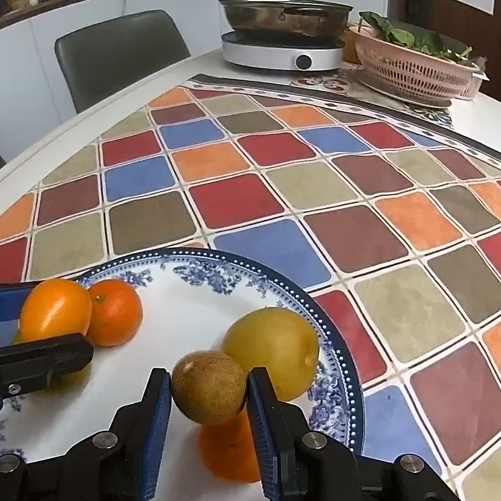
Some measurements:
(1) If the orange located at 55,308 and the brown kiwi are sorted by x with reverse=False, which ends up last, the orange located at 55,308 or the brown kiwi?
Solution: The brown kiwi.
(2) For an observer opposite the camera and looking at it, does the yellow pear appear to the right of the orange located at 55,308?
Solution: No.
